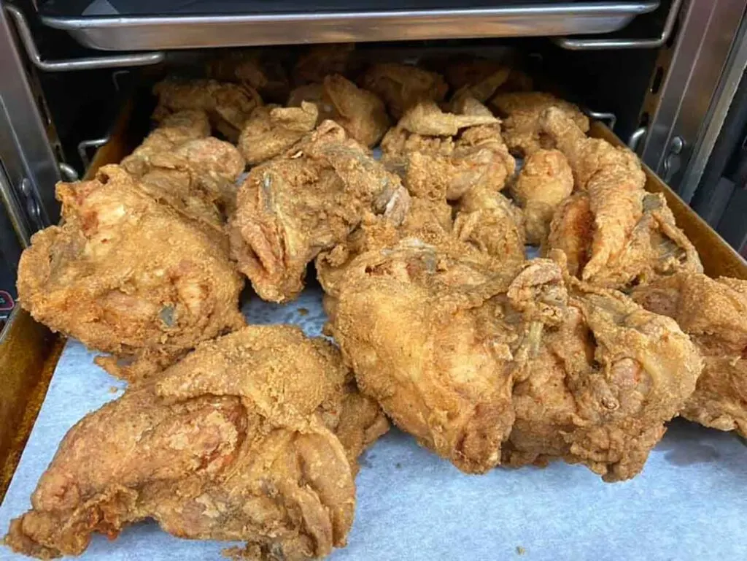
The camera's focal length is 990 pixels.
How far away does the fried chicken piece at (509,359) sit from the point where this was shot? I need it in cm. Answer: It's 48.5 centimetres away.
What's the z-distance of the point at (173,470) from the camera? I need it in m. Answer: It's about 0.474 metres away.
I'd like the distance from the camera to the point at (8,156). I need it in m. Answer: Close to 0.636 metres.
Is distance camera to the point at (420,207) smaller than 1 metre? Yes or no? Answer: yes
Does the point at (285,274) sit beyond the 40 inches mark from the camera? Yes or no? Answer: no
